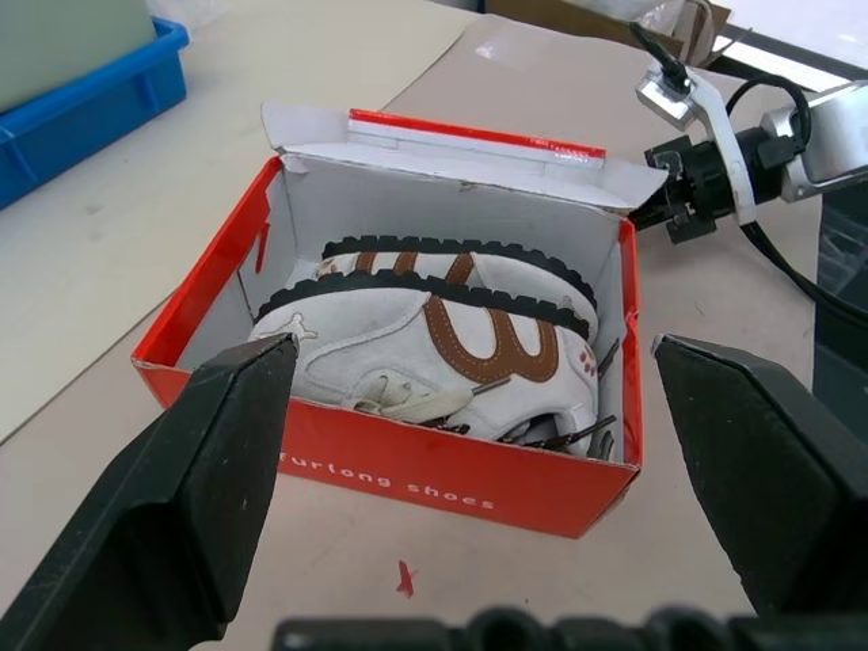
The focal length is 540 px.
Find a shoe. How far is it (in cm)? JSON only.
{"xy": [498, 267], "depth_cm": 26.6}
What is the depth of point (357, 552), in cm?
23.5
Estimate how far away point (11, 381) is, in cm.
28.8
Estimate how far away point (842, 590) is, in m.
0.060
